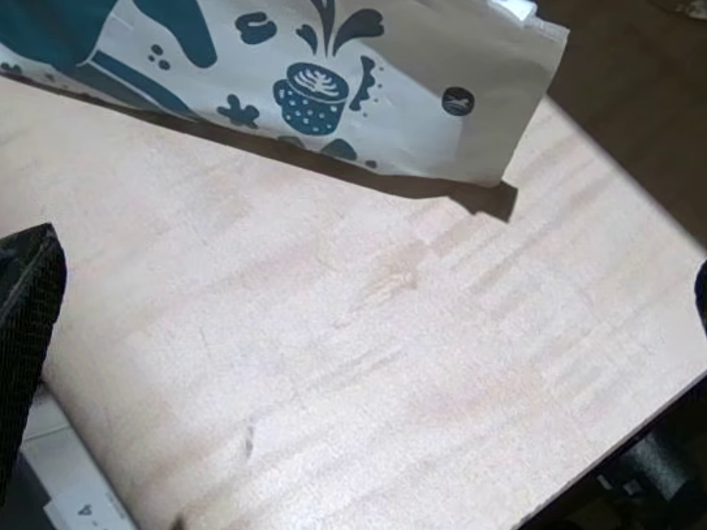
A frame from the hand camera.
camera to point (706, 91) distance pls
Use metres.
0.33 m
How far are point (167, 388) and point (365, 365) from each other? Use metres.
0.06 m
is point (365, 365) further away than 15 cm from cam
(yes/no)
yes
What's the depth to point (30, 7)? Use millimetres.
289 mm
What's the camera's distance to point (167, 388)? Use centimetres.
27 cm
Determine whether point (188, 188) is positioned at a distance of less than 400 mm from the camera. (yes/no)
yes
